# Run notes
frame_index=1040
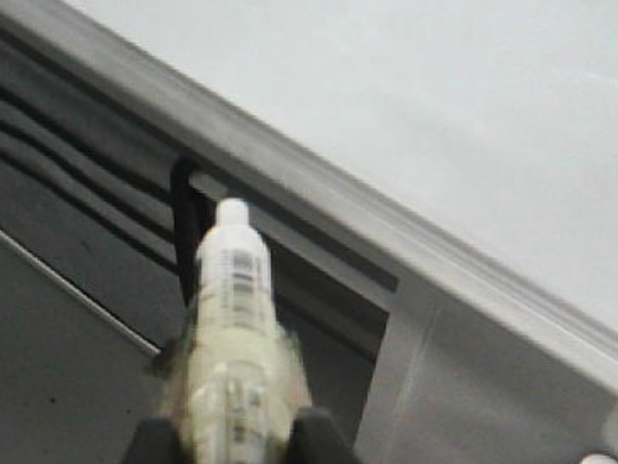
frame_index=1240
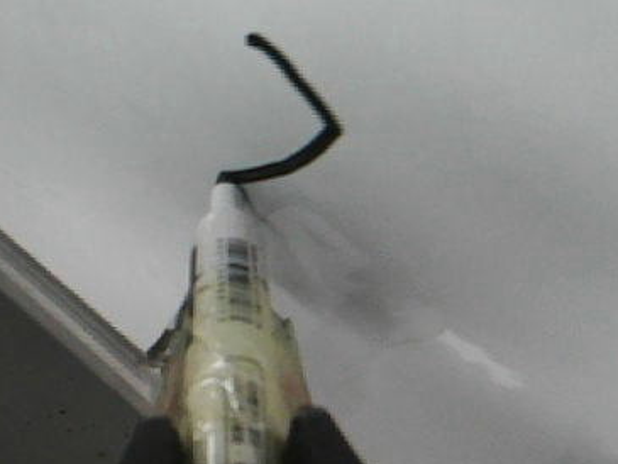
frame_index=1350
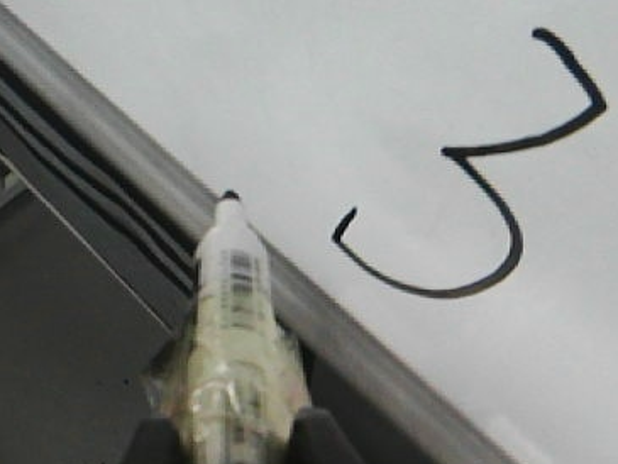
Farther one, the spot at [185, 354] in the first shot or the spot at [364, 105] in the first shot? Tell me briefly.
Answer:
Farther: the spot at [364, 105] in the first shot
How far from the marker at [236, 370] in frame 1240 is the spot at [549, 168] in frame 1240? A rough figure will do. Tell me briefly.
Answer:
About 0.06 m.
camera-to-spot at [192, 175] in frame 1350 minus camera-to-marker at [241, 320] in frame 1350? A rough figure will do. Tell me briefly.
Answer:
About 0.16 m.
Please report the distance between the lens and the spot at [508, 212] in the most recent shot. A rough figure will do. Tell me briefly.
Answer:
Somewhere near 0.23 m.
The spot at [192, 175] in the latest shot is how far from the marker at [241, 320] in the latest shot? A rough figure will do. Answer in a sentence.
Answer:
The distance is about 0.17 m.
